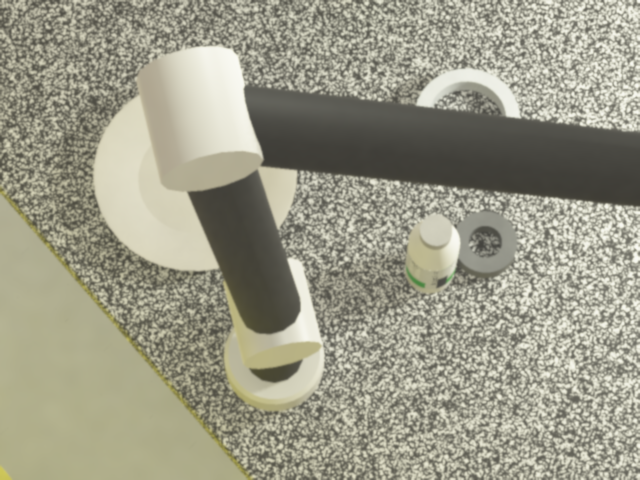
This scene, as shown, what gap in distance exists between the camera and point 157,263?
2472 mm

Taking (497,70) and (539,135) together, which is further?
(497,70)

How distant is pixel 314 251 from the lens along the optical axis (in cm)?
249.7

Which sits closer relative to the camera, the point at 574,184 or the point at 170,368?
the point at 574,184

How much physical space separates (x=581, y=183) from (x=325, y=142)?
206mm

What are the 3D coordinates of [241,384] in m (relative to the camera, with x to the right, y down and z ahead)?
(-0.073, 0.135, 2.421)

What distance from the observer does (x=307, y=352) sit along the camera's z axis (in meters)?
2.297

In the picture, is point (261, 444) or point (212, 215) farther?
point (261, 444)

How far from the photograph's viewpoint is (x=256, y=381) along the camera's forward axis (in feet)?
7.947

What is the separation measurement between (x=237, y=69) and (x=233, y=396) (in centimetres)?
72.5

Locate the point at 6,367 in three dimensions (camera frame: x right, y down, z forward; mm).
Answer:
(-383, 156, 3176)

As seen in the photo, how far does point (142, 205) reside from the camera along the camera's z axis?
8.215ft

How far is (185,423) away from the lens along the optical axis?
3157mm

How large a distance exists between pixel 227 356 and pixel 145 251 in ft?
0.442

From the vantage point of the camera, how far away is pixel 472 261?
247.5 centimetres

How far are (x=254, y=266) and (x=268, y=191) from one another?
1.507 feet

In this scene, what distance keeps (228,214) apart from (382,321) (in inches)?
23.29

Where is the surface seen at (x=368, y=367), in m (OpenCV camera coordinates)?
(0.046, 0.121, 2.463)

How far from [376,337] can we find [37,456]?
0.798 metres

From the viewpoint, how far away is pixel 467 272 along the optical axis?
2489 millimetres

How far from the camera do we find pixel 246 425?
244.6 cm
